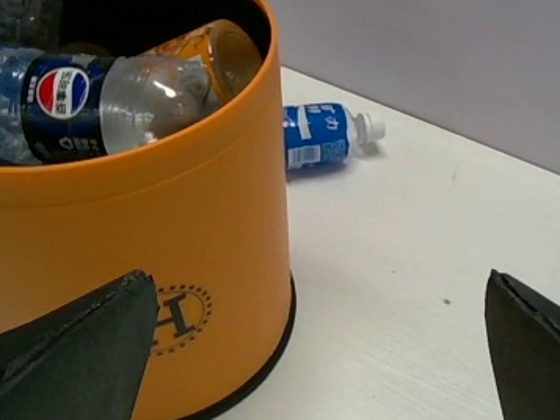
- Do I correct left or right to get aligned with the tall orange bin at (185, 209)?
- left
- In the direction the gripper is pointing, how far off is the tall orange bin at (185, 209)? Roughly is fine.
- 0.12 metres
